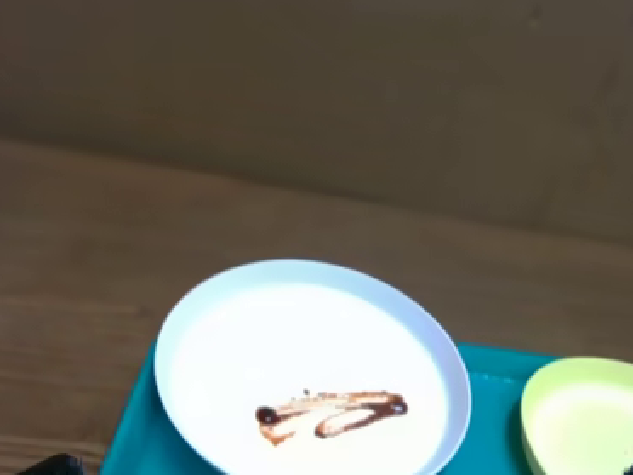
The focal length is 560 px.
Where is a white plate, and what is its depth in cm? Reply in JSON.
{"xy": [290, 327], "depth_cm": 36.8}
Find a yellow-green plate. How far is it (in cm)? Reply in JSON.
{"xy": [611, 416], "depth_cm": 38.4}
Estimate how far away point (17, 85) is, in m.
0.530
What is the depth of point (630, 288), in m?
0.573
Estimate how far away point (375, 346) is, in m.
0.371
